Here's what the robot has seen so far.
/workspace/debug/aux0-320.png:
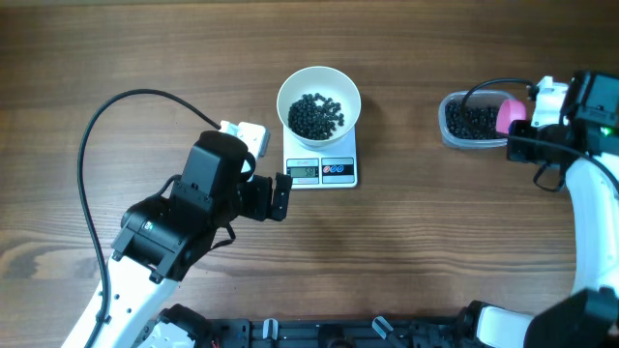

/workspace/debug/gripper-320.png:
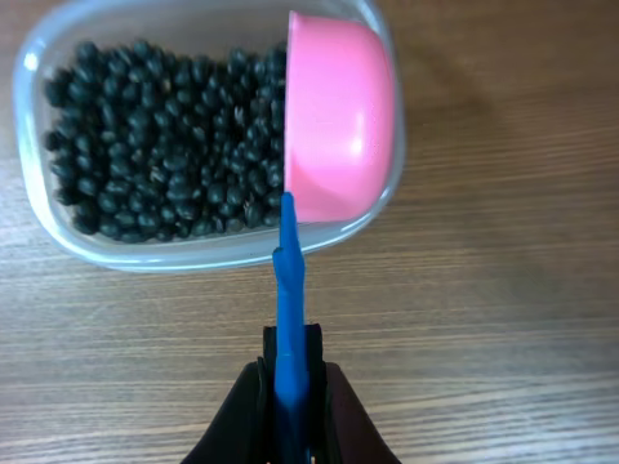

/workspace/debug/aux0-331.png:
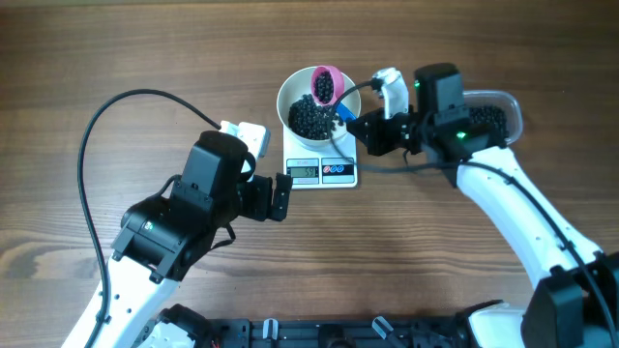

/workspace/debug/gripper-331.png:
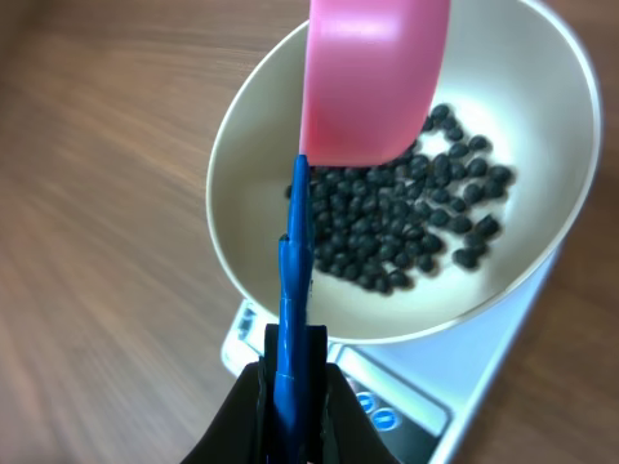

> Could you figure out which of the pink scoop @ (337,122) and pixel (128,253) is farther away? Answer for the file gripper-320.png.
Pixel (128,253)
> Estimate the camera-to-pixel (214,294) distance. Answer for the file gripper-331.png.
325 millimeters
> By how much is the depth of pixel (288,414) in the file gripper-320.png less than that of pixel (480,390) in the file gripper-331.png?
130 millimeters
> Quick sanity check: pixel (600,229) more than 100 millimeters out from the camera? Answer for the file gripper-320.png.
Yes
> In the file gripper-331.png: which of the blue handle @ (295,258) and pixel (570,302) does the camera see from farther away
Pixel (570,302)
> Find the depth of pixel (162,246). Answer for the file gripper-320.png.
177 millimeters
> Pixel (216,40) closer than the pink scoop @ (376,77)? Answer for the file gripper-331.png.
No
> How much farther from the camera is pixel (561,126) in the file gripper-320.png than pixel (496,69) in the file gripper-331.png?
55 millimeters
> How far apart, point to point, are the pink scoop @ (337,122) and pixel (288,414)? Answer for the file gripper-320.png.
92 millimeters
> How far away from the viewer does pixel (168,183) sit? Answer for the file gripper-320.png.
187 millimeters
